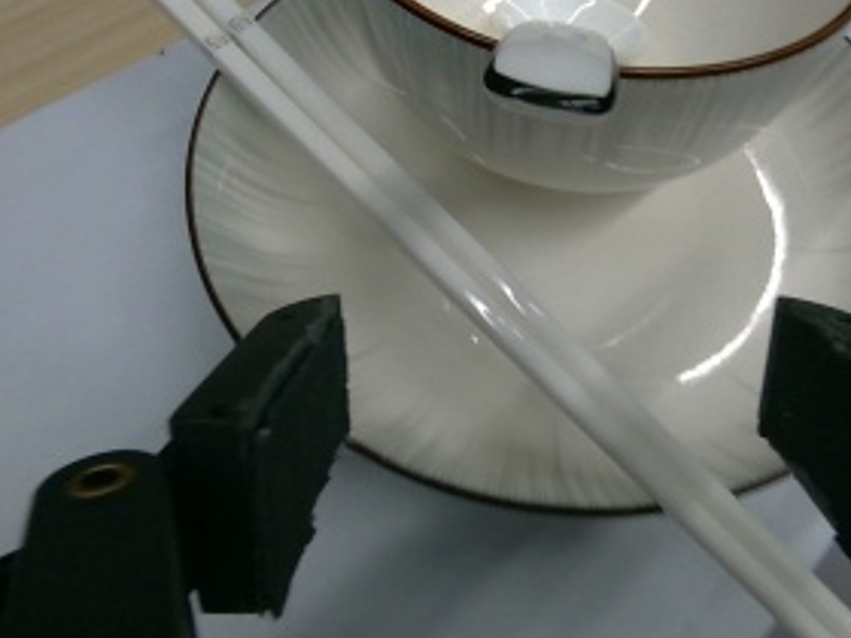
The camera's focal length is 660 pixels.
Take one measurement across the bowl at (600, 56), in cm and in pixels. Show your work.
Physical size ~ 9.1 cm
Opposite edges: (378, 62), (825, 62)
Apparent size = 825 - 378 = 447 px
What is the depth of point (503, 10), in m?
0.177
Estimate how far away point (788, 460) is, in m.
0.096
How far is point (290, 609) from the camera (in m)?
0.139
